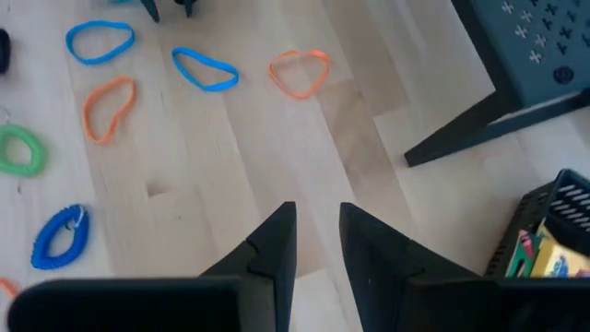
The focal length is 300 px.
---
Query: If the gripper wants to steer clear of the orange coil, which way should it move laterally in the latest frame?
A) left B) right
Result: B) right
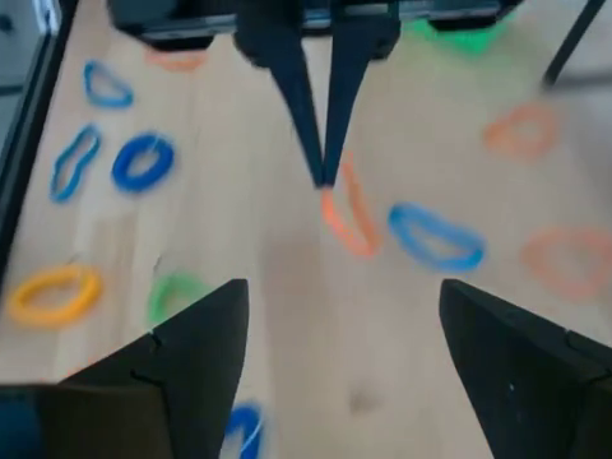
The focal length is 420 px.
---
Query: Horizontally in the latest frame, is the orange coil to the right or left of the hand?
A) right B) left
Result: A) right
